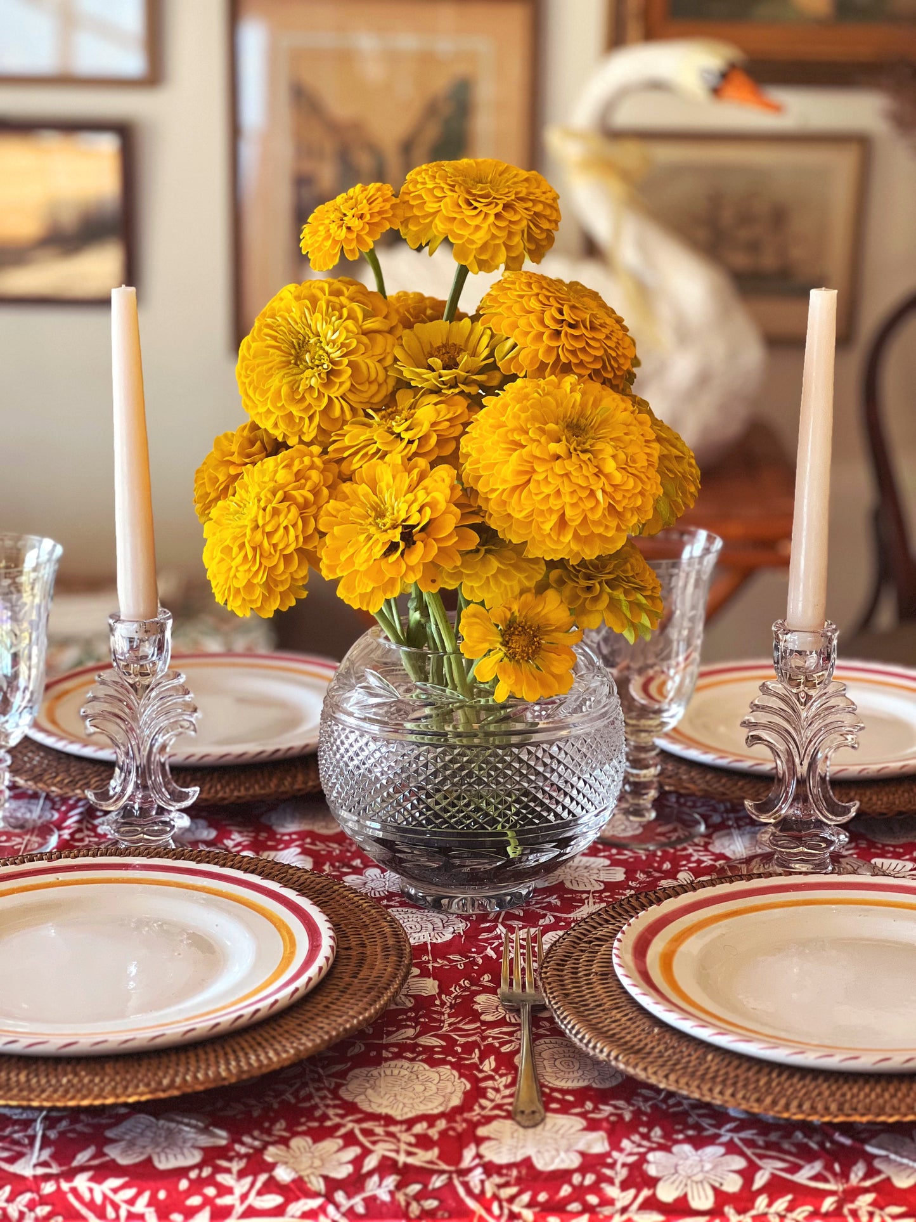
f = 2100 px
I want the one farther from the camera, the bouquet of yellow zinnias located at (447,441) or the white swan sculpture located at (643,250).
The white swan sculpture.
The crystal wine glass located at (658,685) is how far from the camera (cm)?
Roughly 160cm.
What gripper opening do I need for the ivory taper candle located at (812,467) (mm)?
Roughly 24mm.
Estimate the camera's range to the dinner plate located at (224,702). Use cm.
Roughly 181cm.
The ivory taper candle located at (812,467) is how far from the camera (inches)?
Roughly 59in.
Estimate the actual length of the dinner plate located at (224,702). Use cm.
Roughly 24cm.
